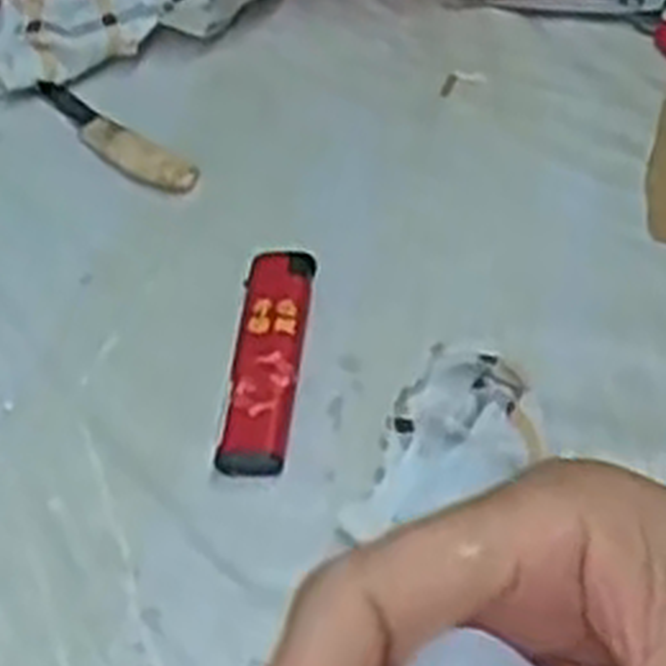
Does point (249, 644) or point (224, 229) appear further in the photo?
point (224, 229)

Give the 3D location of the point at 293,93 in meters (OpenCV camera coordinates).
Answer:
(-0.014, -0.084, 0.506)

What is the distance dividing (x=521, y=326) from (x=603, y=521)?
19.0cm

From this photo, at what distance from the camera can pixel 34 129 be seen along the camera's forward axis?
19.80 inches

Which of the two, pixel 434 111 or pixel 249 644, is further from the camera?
pixel 434 111

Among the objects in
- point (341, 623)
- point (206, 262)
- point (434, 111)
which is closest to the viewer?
point (341, 623)

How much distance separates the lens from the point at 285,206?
1.502 feet

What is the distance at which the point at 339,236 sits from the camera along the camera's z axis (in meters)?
0.443

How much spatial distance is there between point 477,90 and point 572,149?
0.044 meters

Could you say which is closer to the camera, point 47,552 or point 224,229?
point 47,552

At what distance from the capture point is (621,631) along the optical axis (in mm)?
225

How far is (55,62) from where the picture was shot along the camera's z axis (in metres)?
0.509

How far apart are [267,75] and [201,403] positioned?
0.157 m

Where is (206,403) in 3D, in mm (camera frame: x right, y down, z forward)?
(-35, 19, 405)

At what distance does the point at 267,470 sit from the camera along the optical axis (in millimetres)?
387

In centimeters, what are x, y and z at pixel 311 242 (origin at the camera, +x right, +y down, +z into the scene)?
(-0.6, -2.8, 44.3)

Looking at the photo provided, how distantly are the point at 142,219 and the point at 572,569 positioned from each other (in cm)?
26.5

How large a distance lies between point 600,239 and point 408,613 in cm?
24.0

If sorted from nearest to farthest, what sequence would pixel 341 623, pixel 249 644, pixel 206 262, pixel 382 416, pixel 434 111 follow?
pixel 341 623 < pixel 249 644 < pixel 382 416 < pixel 206 262 < pixel 434 111

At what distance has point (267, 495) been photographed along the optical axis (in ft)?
1.266

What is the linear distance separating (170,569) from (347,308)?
9.7cm

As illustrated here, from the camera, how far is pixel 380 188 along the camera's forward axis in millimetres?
464

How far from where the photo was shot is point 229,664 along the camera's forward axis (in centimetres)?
35.0
